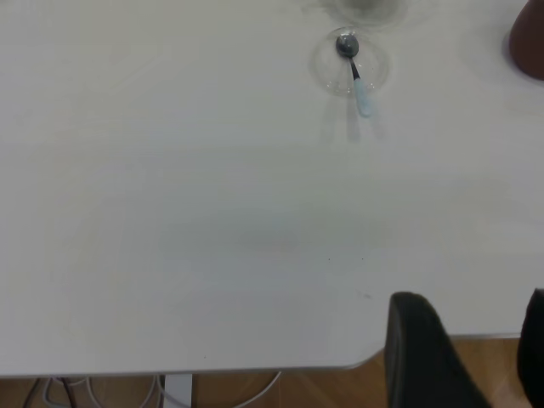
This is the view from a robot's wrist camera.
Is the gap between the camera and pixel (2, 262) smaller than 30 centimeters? Nope
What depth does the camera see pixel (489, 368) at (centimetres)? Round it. 127
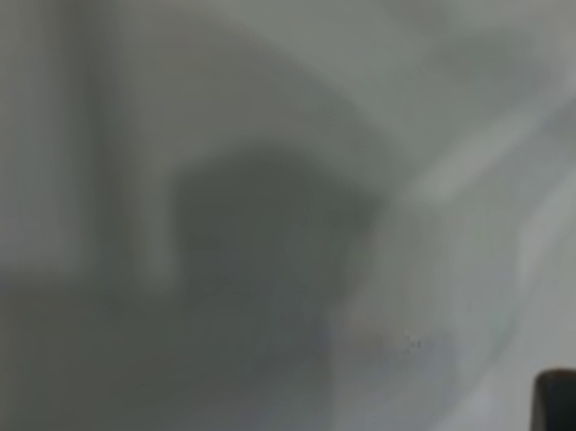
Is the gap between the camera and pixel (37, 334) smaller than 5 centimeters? Nope
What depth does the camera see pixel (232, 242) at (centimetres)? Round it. 12
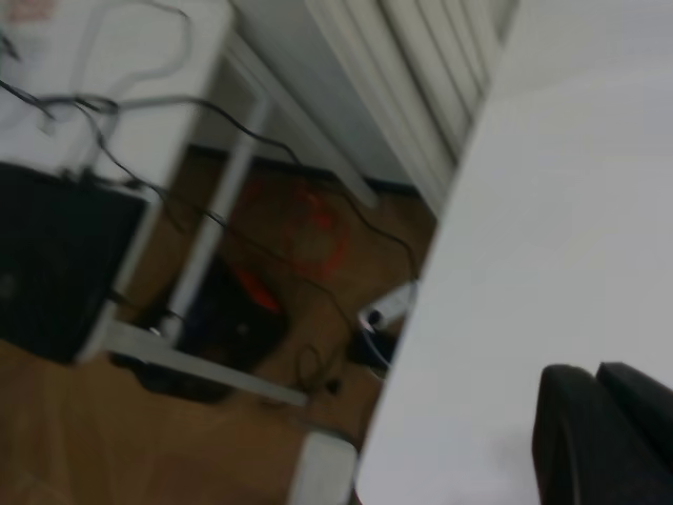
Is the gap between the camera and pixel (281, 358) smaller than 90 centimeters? Nope
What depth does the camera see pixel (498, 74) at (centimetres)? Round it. 71
